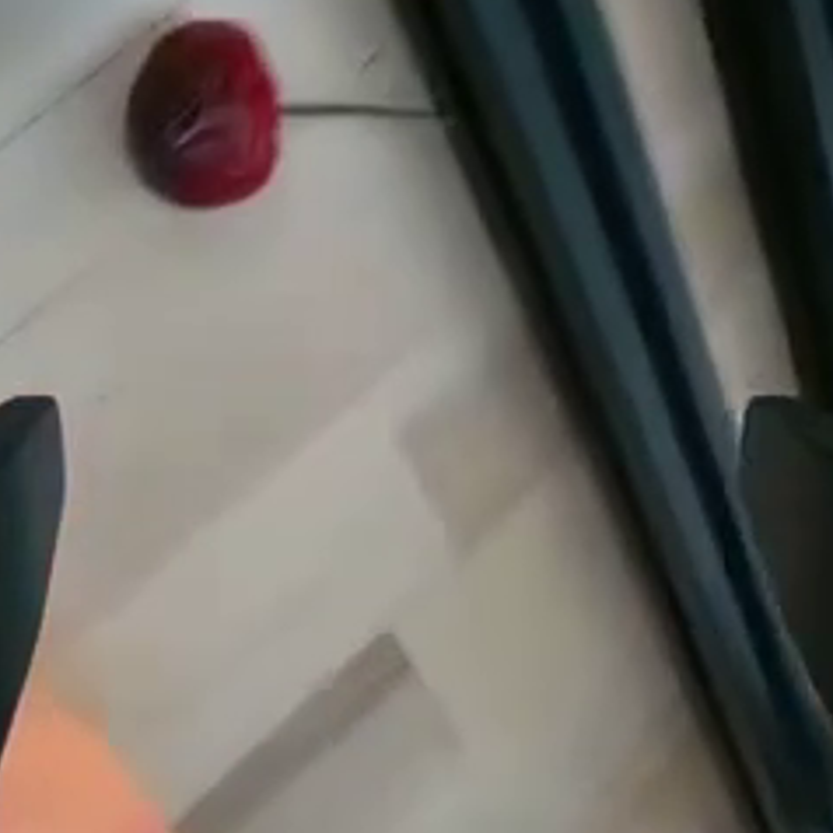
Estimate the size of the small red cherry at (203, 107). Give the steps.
Real size: about 2.2 cm
Endpoints: (203, 22), (203, 208)
Size in the image = 208 - 22 = 186 px
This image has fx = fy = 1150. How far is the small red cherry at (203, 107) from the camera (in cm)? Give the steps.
Distance = focal length * real size / size in the image = 1150 * 2.2 / 186 = 13.6 cm
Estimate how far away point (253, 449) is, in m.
0.171
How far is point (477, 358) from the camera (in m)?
0.190
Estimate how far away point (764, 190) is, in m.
0.214
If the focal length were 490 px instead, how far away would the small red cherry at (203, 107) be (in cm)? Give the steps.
Distance = focal length * real size / size in the image = 490 * 2.2 / 186 = 5.8 cm
